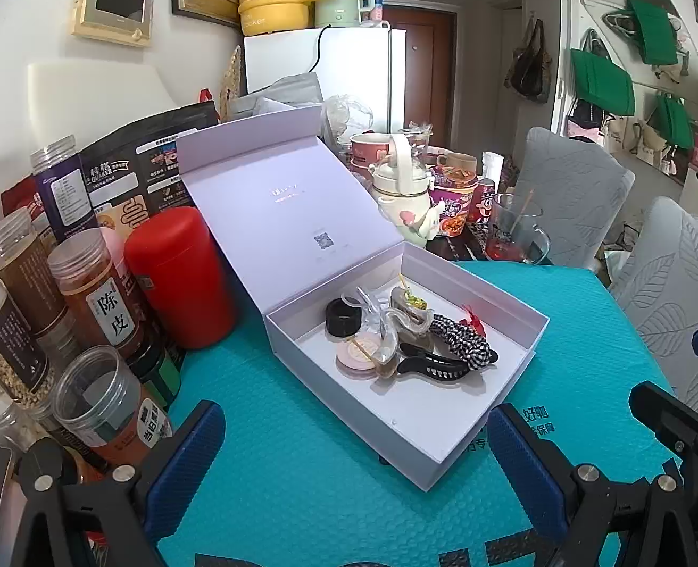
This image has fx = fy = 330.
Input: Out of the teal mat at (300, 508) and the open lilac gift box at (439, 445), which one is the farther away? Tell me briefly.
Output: My answer is the open lilac gift box.
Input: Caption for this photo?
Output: A gripper reaches over a cluttered dining table with hair accessories in a gift box.
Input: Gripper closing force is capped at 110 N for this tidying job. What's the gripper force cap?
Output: The gripper's closing force is capped at 110 N.
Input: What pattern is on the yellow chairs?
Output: The chairs are grey, with a leaf pattern.
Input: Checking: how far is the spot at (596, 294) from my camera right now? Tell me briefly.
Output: It's 40.8cm away.
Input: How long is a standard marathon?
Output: A standard marathon is about 42.2 kilometres long.
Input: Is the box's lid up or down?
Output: The box's lid is up, so the box is open.
